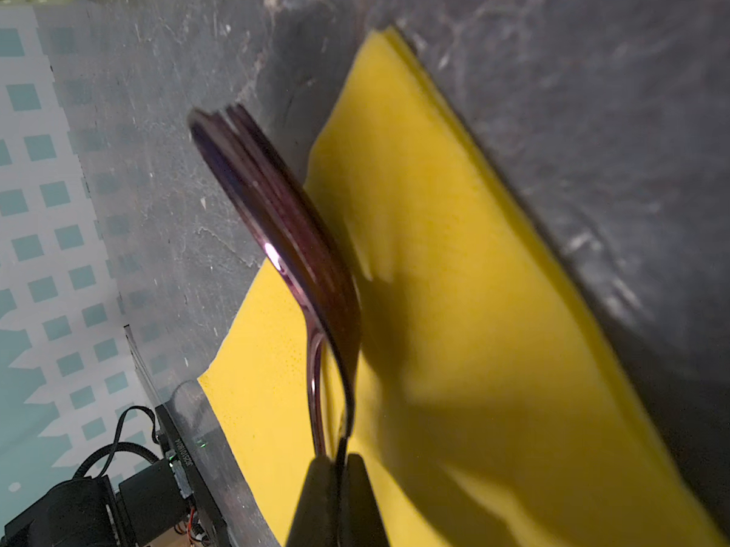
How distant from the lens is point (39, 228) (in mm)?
534

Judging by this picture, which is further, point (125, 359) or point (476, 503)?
point (125, 359)

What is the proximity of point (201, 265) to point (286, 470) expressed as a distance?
9.1cm

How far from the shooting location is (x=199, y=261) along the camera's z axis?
183 mm

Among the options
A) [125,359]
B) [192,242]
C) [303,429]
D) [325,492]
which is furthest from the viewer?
[125,359]

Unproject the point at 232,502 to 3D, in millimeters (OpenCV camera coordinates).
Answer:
(-99, 157, 302)

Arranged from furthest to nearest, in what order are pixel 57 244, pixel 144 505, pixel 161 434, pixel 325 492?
pixel 57 244 → pixel 161 434 → pixel 144 505 → pixel 325 492

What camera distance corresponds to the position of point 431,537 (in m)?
0.096

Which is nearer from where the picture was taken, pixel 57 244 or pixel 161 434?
pixel 161 434

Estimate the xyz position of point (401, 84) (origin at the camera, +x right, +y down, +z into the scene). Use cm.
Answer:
(0.5, -2.7, 6.2)

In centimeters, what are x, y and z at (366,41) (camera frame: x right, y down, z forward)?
(0.0, -3.6, 6.5)

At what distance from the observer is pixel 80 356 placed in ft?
1.998

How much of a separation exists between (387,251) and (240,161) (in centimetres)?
3.1

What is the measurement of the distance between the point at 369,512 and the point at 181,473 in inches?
16.21

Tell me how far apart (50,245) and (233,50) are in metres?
0.607

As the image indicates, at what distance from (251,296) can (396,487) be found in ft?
0.235

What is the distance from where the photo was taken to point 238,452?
206mm

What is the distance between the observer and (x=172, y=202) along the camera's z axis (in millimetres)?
192

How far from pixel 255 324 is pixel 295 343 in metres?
0.027

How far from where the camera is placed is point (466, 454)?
0.254 feet

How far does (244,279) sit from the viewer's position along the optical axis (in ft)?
0.474

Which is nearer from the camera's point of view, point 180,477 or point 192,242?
point 192,242

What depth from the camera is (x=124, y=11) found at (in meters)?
0.162
